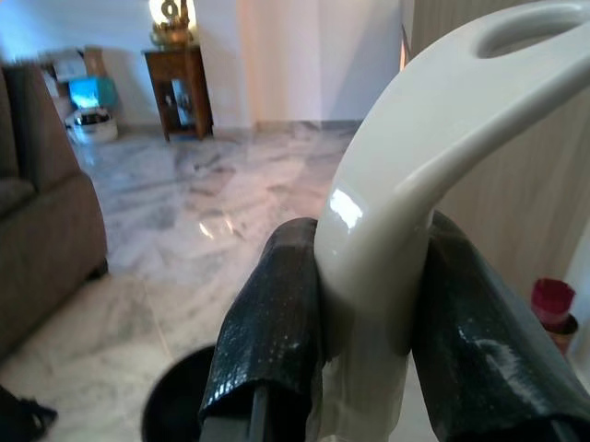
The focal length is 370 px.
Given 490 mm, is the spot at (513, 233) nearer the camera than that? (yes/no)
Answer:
no
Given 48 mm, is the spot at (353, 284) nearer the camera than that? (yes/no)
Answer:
no
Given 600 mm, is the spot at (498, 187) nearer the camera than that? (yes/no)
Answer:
no
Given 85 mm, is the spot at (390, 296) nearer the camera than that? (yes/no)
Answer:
yes
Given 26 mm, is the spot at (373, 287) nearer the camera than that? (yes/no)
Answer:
no
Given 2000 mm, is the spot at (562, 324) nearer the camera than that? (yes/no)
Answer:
yes
